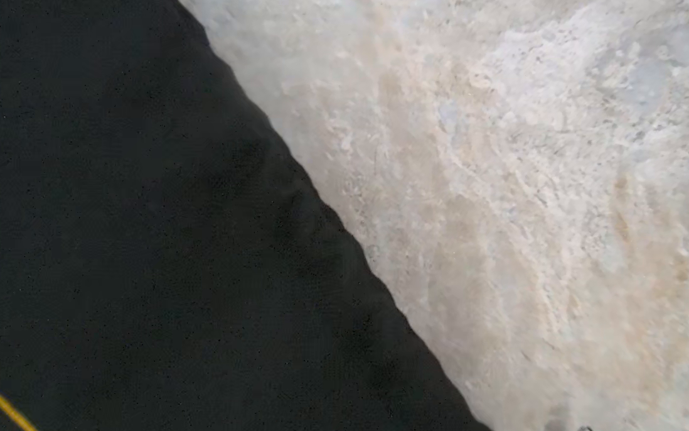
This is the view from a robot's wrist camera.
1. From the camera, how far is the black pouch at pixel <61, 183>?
12.4 cm
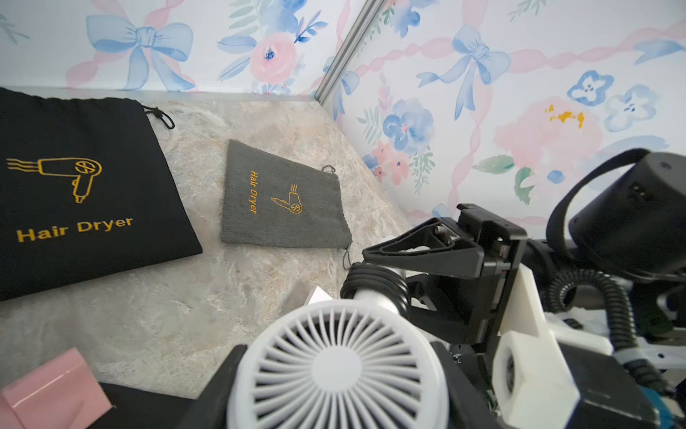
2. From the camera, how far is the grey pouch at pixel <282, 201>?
47.2 cm
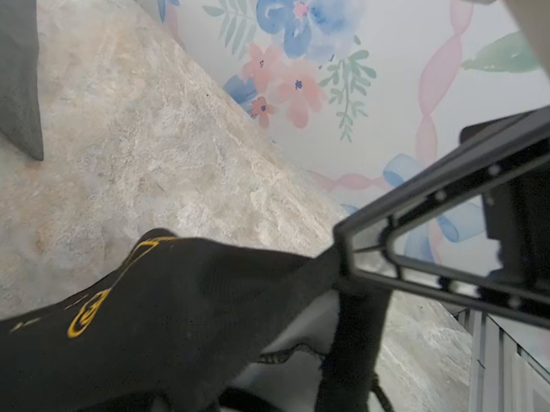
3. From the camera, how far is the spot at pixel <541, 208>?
14.0 cm
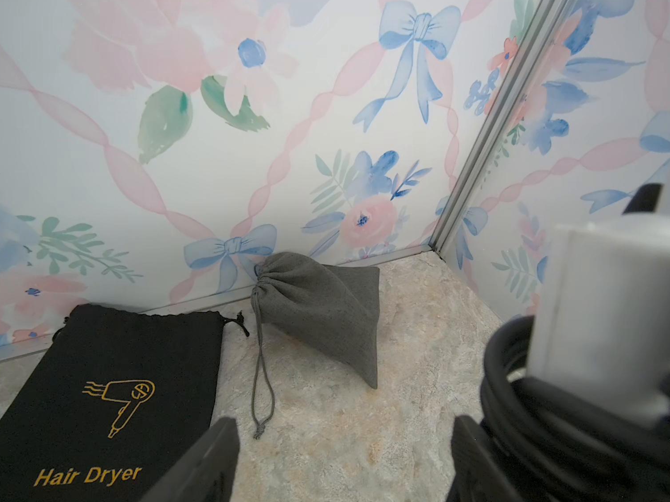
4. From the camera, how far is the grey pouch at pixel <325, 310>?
41.4 cm
